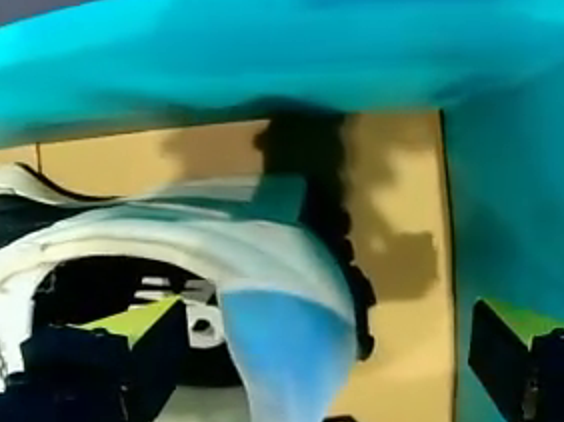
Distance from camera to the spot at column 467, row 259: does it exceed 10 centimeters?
yes
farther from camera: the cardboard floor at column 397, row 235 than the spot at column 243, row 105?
yes
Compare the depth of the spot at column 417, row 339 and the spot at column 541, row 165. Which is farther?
It's the spot at column 417, row 339.
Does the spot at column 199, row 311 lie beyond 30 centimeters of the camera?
no
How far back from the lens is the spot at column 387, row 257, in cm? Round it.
Roughly 20 centimeters.
